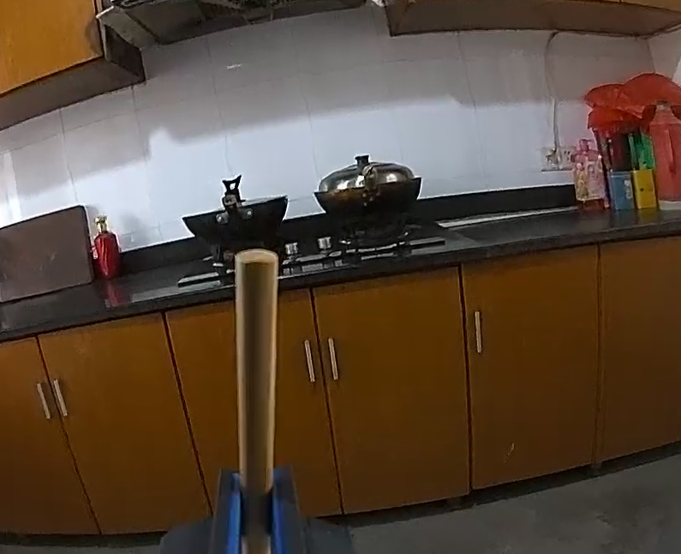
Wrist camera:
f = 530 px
The image puts point (475,214) at a depth of 6.1 feet.
The image puts point (415,228) at a depth of 5.6 feet.
The image puts point (399,302) at a depth of 4.3 feet.
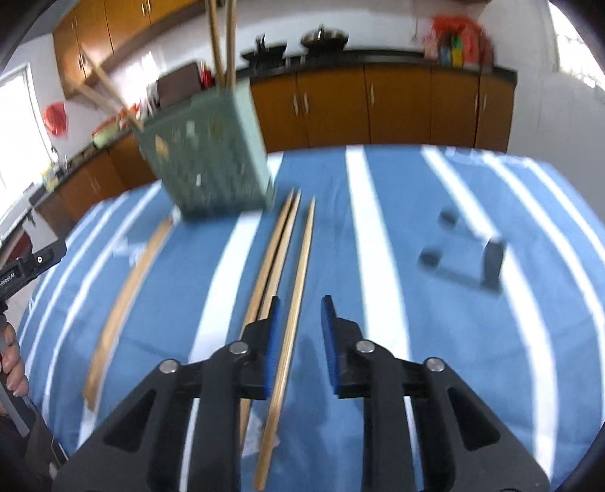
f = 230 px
The image puts point (281,180) at a depth of 1.0 feet.
The image puts point (373,84) at a depth of 3.4 feet.
The image puts point (213,119) at a depth of 0.6 feet.
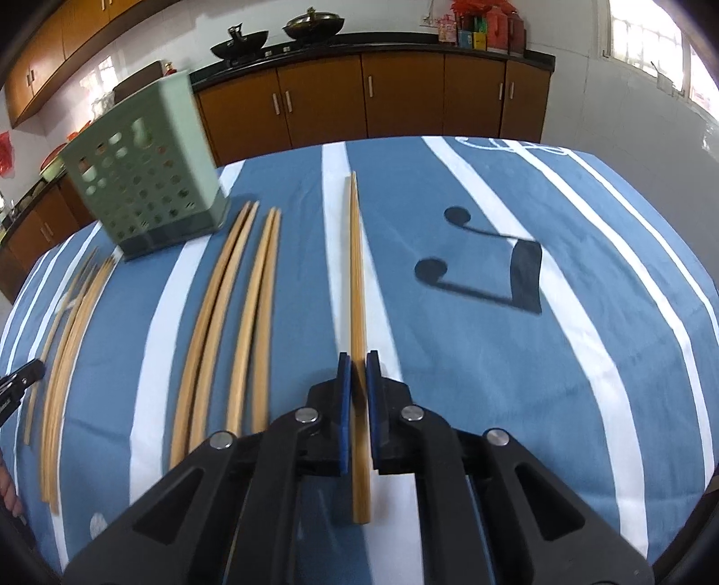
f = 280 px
The image puts point (350,221) at a depth of 0.7 feet.
The image puts point (366,91) at a depth of 3.4 feet.
The image puts point (510,108) at a depth of 3.8 feet.
